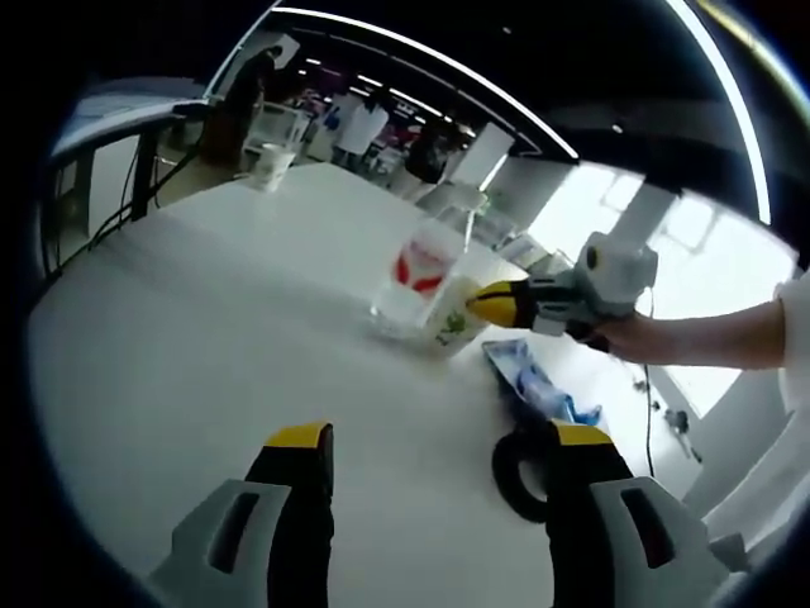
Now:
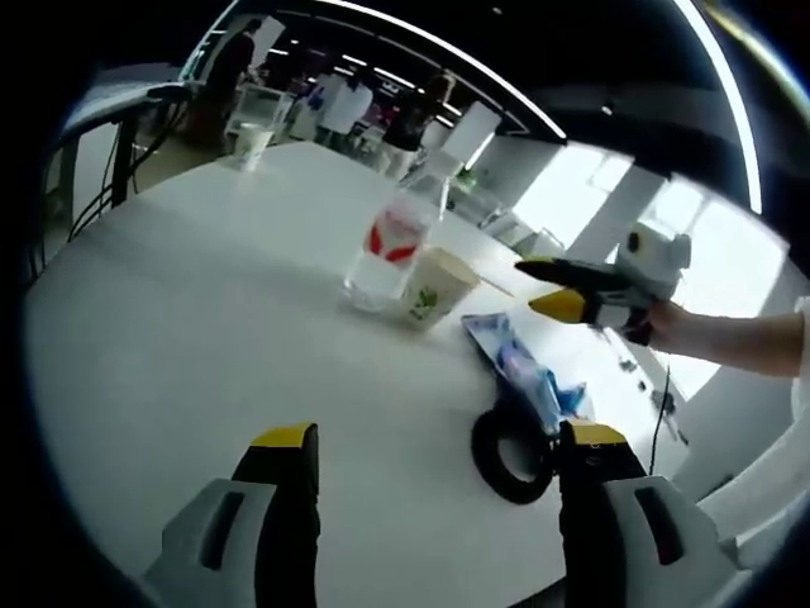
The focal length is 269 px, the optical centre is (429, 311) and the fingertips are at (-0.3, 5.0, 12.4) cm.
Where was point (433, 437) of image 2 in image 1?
[452, 459]
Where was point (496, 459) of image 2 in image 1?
[517, 481]
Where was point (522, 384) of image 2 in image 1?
[541, 407]
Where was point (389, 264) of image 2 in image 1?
[415, 293]
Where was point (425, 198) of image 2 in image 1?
[450, 228]
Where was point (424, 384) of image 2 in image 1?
[448, 409]
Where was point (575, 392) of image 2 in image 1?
[591, 414]
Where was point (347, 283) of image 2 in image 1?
[373, 310]
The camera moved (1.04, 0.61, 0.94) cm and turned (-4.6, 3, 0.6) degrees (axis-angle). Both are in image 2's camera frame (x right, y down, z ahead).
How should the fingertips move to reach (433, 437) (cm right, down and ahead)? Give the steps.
Same point in image 1: (452, 459)
Lens distortion: too large to triangulate
Depth: about 20.5 cm
Right of the camera: about 0.3 cm
Down from the camera: about 10.4 cm
From the fingertips = (right, down, depth) - fingertips = (0.3, 10.4, 20.5) - (-0.3, 5.0, 12.4) = (0.6, 5.4, 8.1) cm
If I closed now, would that point be between the fingertips? no
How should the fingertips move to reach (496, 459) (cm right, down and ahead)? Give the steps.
Same point in image 1: (517, 481)
Lens distortion: too large to triangulate
Depth: about 21.0 cm
Right of the camera: about 6.0 cm
Down from the camera: about 13.2 cm
From the fingertips = (right, down, depth) - fingertips = (6.0, 13.2, 21.0) - (-0.3, 5.0, 12.4) = (6.3, 8.2, 8.6) cm
If I closed now, would that point be between the fingertips? no
